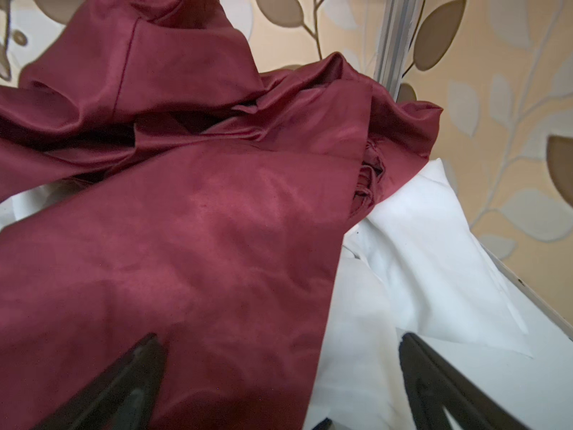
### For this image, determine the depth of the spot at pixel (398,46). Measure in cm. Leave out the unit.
41

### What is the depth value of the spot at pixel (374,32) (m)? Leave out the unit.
0.41

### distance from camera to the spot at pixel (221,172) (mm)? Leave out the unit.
131

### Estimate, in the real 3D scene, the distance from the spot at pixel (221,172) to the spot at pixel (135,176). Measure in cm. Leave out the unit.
4

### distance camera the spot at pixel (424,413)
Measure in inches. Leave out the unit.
3

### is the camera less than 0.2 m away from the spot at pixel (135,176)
yes

